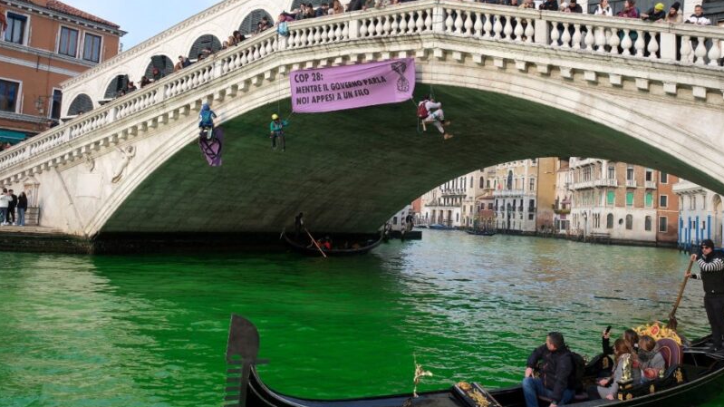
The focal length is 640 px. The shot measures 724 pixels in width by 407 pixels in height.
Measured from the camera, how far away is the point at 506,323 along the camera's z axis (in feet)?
33.1

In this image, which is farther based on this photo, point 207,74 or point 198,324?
point 207,74

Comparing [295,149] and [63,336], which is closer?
[63,336]

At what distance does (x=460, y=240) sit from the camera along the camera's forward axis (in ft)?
155

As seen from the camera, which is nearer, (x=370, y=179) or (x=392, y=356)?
(x=392, y=356)

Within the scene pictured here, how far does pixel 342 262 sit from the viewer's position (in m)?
20.3

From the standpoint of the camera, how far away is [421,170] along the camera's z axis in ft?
72.5

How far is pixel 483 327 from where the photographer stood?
9.64 m

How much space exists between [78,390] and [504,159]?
627 inches

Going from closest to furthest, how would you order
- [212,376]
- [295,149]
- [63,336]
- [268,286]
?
[212,376], [63,336], [268,286], [295,149]

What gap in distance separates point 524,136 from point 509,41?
533 cm

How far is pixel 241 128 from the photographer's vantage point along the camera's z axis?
49.6 feet

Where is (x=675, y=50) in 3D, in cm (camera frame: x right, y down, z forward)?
(455, -222, 897)

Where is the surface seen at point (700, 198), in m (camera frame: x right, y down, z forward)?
(21.77, -0.28, 39.87)

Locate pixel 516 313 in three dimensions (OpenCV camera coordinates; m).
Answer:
(2.70, 1.92, 11.13)

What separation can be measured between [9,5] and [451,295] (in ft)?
65.9

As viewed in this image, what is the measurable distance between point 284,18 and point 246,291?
573 cm

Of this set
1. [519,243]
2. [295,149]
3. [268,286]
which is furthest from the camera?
[519,243]

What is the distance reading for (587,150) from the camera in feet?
52.0

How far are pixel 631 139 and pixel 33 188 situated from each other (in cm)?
1574

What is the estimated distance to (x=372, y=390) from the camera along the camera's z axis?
6.39 meters

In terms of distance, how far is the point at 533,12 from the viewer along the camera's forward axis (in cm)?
1015

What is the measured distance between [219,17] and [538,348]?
16.2m
